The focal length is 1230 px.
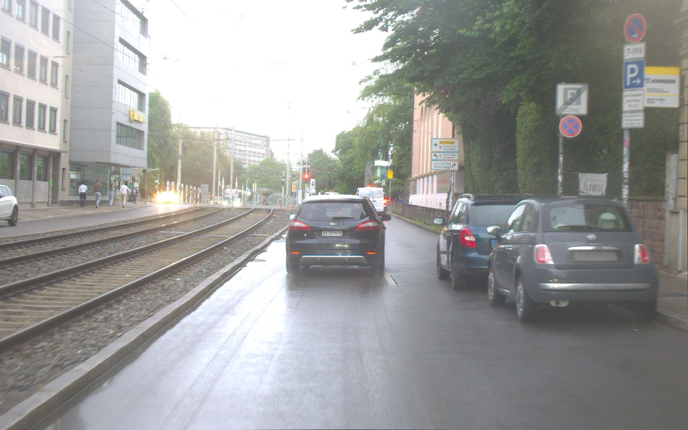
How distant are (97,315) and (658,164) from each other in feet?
48.4

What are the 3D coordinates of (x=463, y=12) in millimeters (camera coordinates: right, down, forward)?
(3307, -5351, 33280)

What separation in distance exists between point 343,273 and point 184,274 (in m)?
2.81

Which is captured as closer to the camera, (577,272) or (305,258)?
(577,272)

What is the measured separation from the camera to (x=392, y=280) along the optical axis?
67.4 feet

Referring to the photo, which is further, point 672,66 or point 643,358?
point 672,66

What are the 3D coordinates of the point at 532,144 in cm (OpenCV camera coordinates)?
(664, -229, 4272)

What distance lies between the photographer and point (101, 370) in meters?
9.82

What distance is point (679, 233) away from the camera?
73.0 ft

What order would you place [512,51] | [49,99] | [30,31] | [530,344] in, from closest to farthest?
[530,344] < [512,51] < [30,31] < [49,99]

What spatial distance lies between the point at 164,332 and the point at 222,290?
5.92 meters

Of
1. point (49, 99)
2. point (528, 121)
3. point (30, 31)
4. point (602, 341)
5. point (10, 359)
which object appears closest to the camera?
point (10, 359)

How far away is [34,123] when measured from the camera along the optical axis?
239 ft

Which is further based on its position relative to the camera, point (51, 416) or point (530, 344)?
point (530, 344)

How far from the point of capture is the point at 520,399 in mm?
9054

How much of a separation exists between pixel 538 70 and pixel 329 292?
14394mm

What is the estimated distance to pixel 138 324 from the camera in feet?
43.8

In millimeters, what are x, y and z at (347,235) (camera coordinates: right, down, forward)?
(96, 426, 21466)

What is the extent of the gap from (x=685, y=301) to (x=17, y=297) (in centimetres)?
885

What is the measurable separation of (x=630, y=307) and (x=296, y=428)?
734 centimetres

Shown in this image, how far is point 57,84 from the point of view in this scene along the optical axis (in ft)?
257

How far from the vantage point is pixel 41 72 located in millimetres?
73969

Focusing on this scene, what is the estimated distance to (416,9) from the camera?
35977 mm
